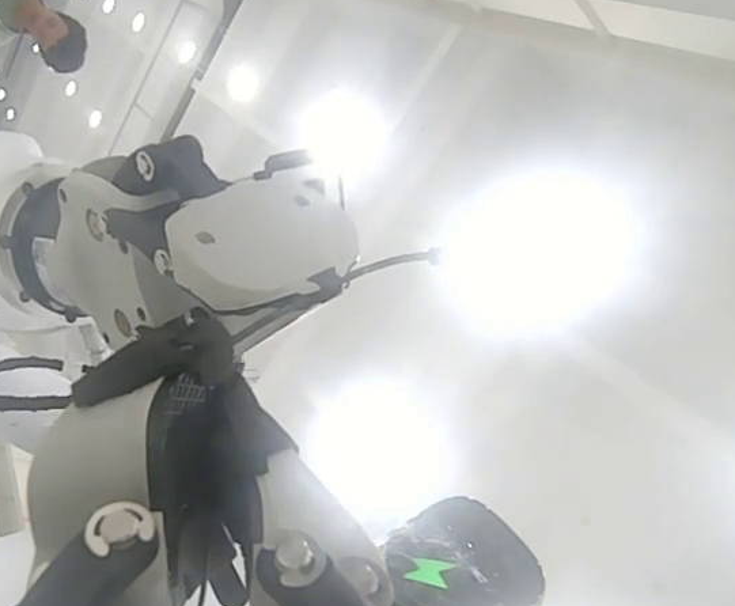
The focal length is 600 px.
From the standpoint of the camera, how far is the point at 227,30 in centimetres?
557.7

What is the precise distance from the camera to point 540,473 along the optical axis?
8.971 ft

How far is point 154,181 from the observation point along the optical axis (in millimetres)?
201

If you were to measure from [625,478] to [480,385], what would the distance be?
74.3 centimetres

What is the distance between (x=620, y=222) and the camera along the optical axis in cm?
280.4

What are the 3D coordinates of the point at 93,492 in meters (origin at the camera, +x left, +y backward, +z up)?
(0.059, -0.116, -0.041)

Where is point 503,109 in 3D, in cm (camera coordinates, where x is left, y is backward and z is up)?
(-59.9, -349.9, 91.4)

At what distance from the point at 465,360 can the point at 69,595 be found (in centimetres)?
308.9

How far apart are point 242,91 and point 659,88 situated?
10.405ft

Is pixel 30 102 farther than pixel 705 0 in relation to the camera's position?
Yes

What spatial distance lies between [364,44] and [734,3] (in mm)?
2379

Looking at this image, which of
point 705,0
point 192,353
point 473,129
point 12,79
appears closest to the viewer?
point 192,353

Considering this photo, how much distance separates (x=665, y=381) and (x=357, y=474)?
1.352 meters

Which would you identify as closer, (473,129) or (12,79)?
(473,129)

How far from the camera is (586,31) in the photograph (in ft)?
10.276

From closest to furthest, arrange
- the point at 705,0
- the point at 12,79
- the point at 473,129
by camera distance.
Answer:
the point at 705,0, the point at 473,129, the point at 12,79

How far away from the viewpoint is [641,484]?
2504 millimetres

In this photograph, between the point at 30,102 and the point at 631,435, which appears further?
the point at 30,102

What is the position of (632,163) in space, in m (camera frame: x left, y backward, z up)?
(-1.032, -3.025, 0.528)

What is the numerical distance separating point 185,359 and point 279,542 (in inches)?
2.39

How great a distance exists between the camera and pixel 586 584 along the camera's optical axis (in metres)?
2.470

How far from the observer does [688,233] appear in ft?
9.149

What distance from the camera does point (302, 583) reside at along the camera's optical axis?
0.297ft
